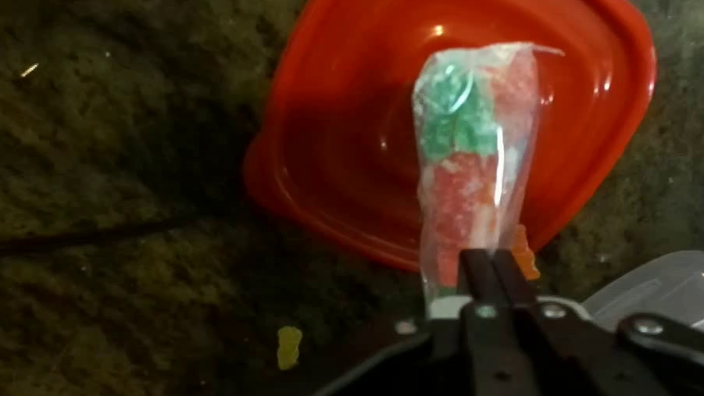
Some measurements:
pixel (364, 77) depth estimate: 24.8 cm
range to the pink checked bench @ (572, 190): Not visible
depth to pixel (238, 2): 24.6 cm
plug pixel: No plug in view
